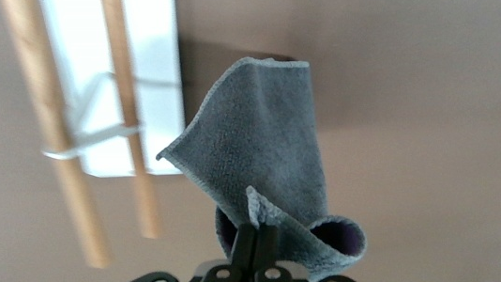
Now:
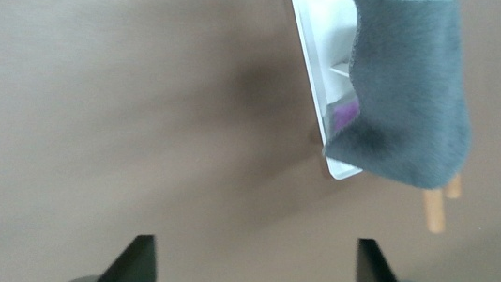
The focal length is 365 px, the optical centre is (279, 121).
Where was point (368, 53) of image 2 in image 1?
hidden
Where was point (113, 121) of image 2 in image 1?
out of view
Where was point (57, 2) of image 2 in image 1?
out of view
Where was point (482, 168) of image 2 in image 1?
hidden
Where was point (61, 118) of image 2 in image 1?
out of view
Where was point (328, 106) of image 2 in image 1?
hidden
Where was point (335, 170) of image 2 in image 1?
[92, 167]
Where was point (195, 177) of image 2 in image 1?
out of view
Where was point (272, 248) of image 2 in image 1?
[22, 214]
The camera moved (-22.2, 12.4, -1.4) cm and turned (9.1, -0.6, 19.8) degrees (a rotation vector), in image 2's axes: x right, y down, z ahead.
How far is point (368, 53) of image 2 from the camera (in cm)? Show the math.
Match in image 1: hidden, so can't triangulate
Depth ≈ 26.7 cm
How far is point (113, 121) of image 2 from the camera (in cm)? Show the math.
Match in image 1: out of view, so can't triangulate
Depth ≈ 31.7 cm
